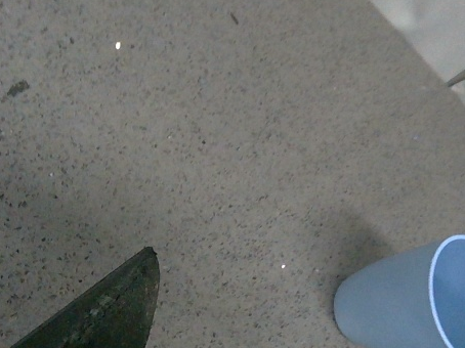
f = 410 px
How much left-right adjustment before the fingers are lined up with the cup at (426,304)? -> 7 centimetres to the right.
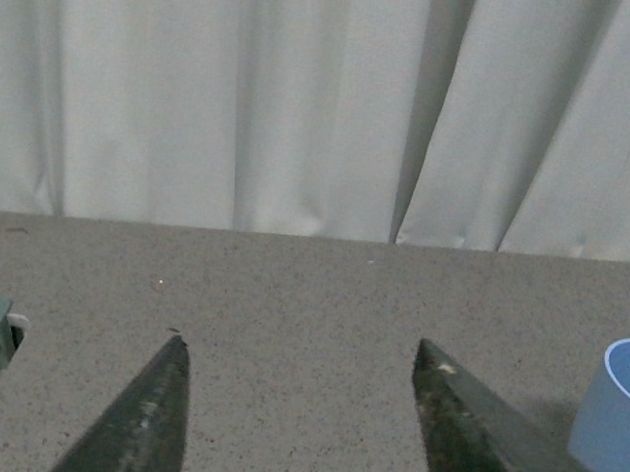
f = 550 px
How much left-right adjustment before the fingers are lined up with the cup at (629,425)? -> 23 centimetres to the right.
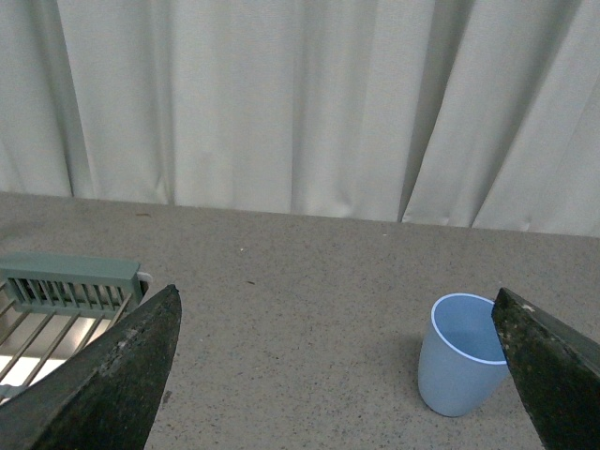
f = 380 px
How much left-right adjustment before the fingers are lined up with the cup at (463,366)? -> 12 centimetres to the right.
